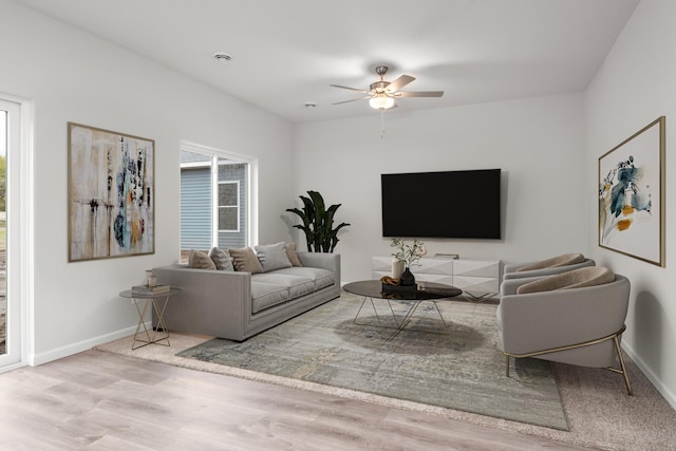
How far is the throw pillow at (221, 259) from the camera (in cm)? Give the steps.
Opposite edges: (214, 246), (228, 271)
Actual size ≈ 30.1 cm
Apparent size = √((228 − 214)² + (271 − 246)²) = 29 px
Focal length ≈ 420 px
Depth = focal length × actual size / apparent size = 420 × 30.1 / 29 = 435.9 cm
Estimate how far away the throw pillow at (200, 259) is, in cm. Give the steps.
Opposite edges: (187, 263), (215, 265)
Actual size ≈ 29.0 cm
Apparent size = √((215 − 187)² + (265 − 263)²) = 28 px
Depth = focal length × actual size / apparent size = 420 × 29.0 / 28 = 435.0 cm
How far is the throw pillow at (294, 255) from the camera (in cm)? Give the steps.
Opposite edges: (288, 243), (297, 267)
Actual size ≈ 35.8 cm
Apparent size = √((297 − 288)² + (267 − 243)²) = 26 px
Depth = focal length × actual size / apparent size = 420 × 35.8 / 26 = 578.3 cm
